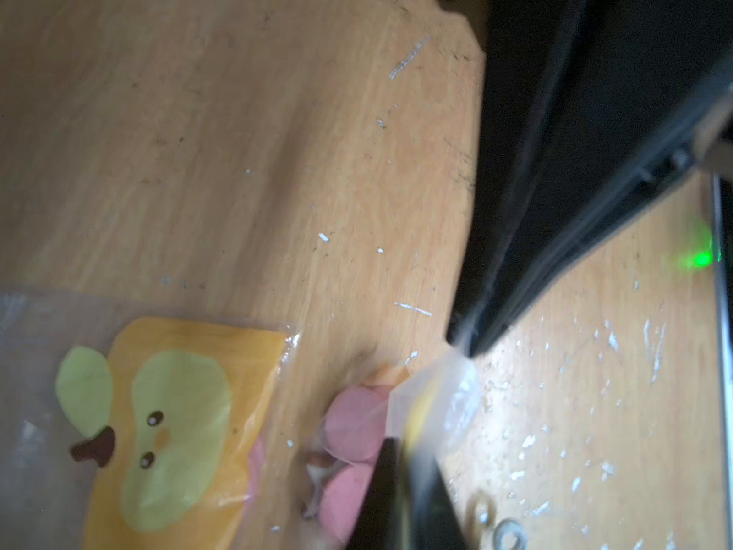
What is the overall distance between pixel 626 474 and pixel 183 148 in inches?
16.72

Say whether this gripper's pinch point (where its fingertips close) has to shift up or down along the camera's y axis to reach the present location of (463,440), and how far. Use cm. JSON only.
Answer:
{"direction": "down", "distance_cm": 6.4}

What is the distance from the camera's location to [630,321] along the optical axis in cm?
26.1

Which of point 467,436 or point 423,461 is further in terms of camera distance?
point 467,436

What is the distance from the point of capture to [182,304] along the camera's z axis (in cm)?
22.1

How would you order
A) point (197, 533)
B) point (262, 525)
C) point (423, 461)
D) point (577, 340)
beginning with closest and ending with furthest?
point (423, 461) < point (197, 533) < point (262, 525) < point (577, 340)

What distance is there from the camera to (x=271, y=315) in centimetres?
22.6

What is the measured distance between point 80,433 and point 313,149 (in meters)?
0.224

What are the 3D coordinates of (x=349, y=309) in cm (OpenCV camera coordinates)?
(-1.1, 2.4, 23.3)

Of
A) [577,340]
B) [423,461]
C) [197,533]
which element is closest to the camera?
[423,461]

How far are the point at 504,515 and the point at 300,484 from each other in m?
0.150

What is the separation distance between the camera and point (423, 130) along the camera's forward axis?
0.273 meters

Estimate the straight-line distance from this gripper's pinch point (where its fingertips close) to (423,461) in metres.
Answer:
0.014

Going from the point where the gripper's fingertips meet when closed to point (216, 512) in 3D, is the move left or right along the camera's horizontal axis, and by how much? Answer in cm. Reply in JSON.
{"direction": "left", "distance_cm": 9.0}

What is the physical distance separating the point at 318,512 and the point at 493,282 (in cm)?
20.2

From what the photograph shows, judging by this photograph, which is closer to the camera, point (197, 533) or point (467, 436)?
point (197, 533)

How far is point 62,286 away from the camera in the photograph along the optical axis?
216mm

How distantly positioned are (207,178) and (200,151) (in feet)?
0.067

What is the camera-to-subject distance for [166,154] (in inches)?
9.49

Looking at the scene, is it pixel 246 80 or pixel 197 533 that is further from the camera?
pixel 246 80

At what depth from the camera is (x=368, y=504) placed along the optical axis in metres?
0.068

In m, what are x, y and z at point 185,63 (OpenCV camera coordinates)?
(-0.138, -0.153, 0.258)

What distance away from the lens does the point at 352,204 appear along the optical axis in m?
0.250

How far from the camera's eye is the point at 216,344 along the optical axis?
0.206 meters

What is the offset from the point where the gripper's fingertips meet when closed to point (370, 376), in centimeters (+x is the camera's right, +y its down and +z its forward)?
(-0.7, 1.8, 13.1)

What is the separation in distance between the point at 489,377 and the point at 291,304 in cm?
16.1

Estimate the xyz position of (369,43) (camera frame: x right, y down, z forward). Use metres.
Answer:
(0.005, -0.197, 0.284)
